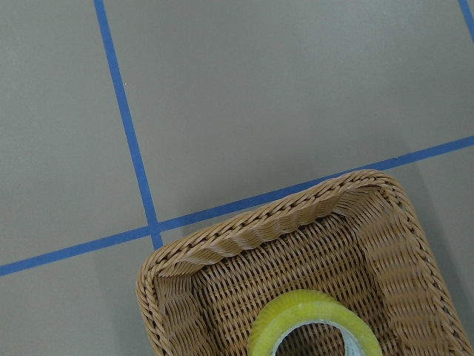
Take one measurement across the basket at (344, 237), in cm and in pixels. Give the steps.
Physical span ≈ 24.7 cm
Edges: (144, 263), (435, 263)
Apparent span = 435 - 144 = 291 px
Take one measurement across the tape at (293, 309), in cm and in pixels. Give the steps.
Physical span ≈ 9.8 cm
Edges: (254, 322), (364, 322)
Apparent span = 364 - 254 = 110 px
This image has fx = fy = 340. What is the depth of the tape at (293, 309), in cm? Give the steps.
Distance = focal length · physical span / apparent span = 340 · 9.8 / 110 = 30.3 cm
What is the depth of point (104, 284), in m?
0.356
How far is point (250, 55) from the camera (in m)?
0.390
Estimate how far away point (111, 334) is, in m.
0.349
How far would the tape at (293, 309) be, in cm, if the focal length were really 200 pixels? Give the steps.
Distance = focal length · physical span / apparent span = 200 · 9.8 / 110 = 17.8 cm
